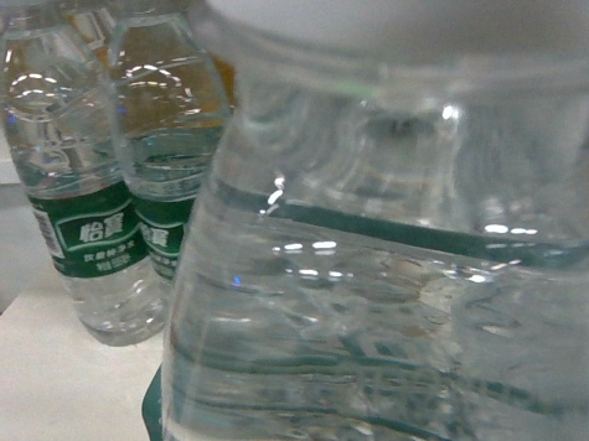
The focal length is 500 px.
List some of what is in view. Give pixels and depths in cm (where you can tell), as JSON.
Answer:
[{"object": "white shelf", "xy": [30, 399], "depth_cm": 29.9}, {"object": "water", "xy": [388, 312]}]

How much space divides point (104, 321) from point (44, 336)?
6.5 cm

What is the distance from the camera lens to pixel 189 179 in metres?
0.252

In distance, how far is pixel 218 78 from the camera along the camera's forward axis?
0.250 metres

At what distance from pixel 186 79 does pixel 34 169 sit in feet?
0.316

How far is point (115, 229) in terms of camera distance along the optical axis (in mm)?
286

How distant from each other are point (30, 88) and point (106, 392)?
17.8 centimetres

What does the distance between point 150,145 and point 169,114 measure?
0.018 meters

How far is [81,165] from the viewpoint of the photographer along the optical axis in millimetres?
264

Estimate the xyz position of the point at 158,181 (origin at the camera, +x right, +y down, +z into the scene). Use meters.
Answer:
(-0.068, -0.019, 0.251)

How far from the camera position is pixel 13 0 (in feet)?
0.780

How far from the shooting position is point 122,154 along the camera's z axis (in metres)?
0.252

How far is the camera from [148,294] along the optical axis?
0.316 m

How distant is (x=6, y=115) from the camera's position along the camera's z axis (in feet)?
0.832

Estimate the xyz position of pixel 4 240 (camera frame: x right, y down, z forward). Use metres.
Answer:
(-0.372, 0.027, 0.635)
